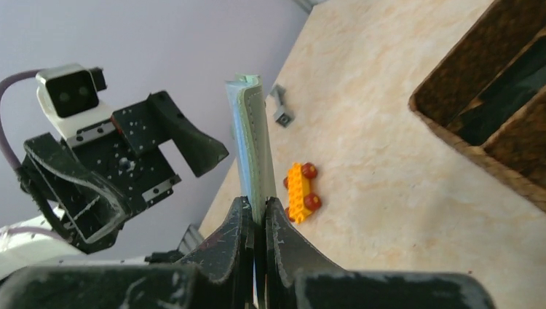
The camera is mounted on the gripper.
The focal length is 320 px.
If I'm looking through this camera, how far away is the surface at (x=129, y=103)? About 76.1 cm.
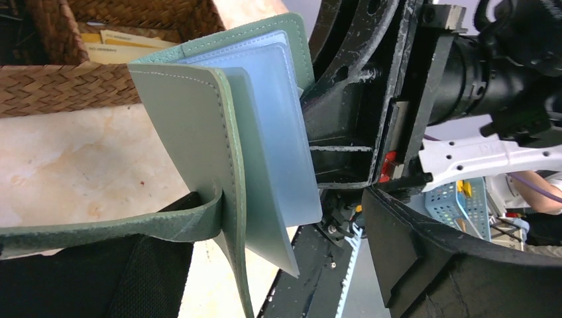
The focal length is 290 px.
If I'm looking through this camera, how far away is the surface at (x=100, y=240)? About 7.6 cm.
